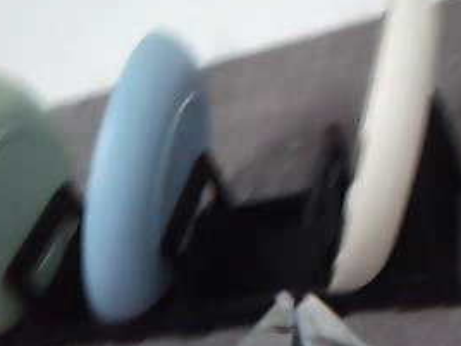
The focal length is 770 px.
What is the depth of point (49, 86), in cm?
96.7
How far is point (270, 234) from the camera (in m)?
0.583
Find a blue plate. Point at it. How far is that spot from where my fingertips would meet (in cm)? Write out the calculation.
Where the fingertips would meet: pixel (296, 321), depth ≈ 13.4 cm
Blue plate: pixel (152, 140), depth ≈ 44.8 cm
Ahead = object depth − fingertip depth = 44.8 − 13.4 = 31.4 cm
Right of the fingertips ≈ -8.4 cm
Down from the fingertips ≈ -4.4 cm
Distance = √(ahead² + right² + down²) = √(31.4² + (-8.4)² + (-4.4)²) = 32.8 cm
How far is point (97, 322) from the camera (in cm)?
55.4
